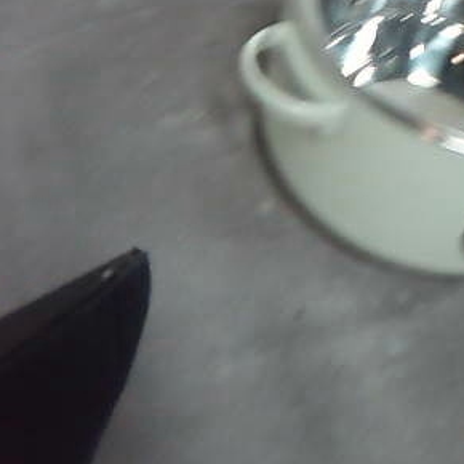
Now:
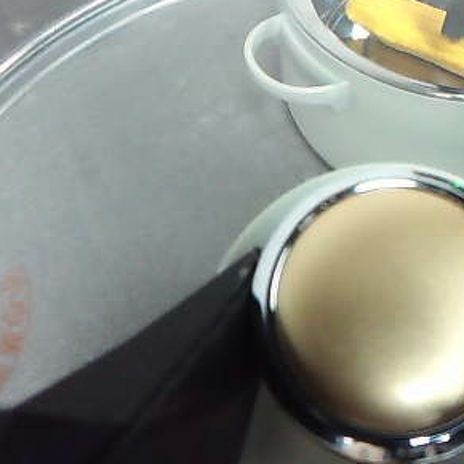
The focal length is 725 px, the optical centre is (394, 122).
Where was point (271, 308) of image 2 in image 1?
moved
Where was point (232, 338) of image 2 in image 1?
on the gripper
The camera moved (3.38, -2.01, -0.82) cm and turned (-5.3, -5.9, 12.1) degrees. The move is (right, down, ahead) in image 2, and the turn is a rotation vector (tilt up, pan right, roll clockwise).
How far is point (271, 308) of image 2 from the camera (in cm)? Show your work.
In image 1: it moved, so can't triangulate
Depth ≈ 10.7 cm
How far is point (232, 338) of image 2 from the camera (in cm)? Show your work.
In image 1: it moves with the camera, so can't triangulate
Depth ≈ 10.3 cm
